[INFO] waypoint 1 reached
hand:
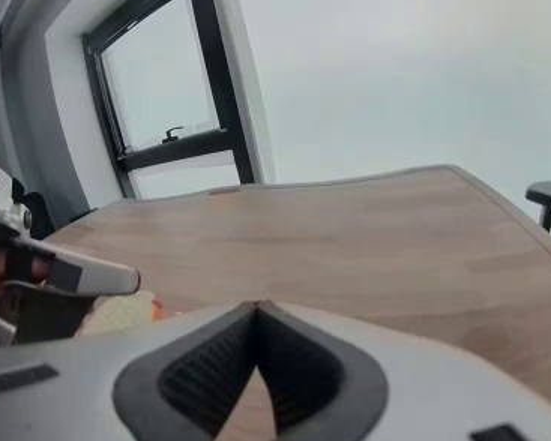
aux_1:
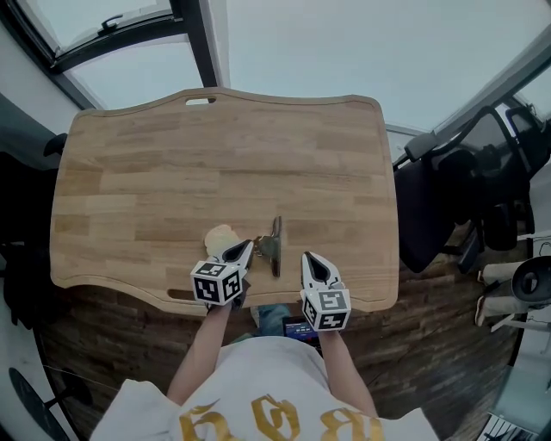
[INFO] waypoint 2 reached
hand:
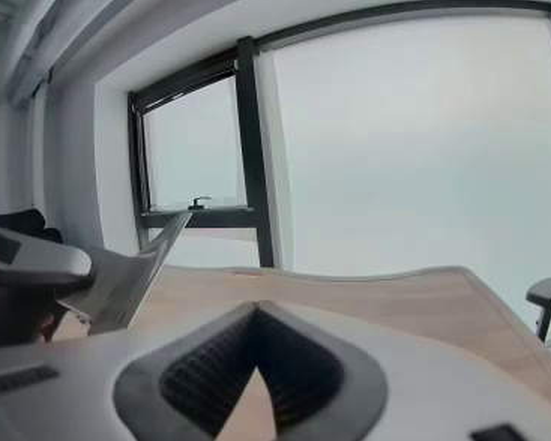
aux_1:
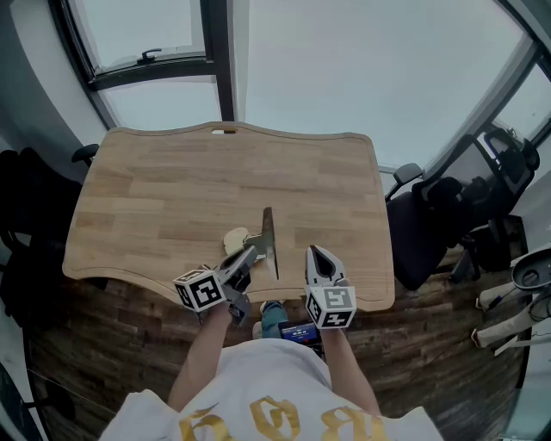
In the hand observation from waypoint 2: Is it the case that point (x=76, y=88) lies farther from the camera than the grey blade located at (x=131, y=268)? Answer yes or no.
Yes.
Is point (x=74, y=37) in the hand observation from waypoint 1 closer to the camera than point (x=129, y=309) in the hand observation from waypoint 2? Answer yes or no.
No.
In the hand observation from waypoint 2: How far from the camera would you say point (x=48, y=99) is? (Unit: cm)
116.5 cm.
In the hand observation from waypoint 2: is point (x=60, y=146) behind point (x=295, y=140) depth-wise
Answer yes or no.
Yes.
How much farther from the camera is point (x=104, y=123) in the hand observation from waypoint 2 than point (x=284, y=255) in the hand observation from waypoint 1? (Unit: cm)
75.4 cm.
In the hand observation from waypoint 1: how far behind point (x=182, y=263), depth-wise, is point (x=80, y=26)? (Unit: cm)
36.7 cm.
